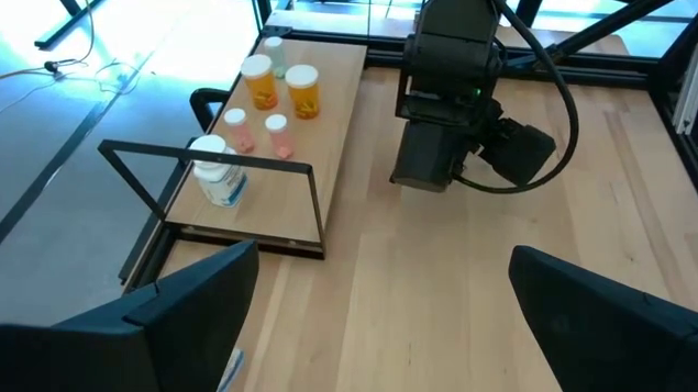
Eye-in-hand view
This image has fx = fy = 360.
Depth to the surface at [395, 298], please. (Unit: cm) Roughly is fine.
42 cm

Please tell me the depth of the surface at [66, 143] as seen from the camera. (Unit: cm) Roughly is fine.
172 cm

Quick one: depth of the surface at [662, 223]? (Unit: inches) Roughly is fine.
19 in

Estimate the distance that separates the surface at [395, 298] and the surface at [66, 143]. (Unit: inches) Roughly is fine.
77 in

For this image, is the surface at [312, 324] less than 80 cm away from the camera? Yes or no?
yes

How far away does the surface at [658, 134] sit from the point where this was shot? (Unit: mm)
568 mm

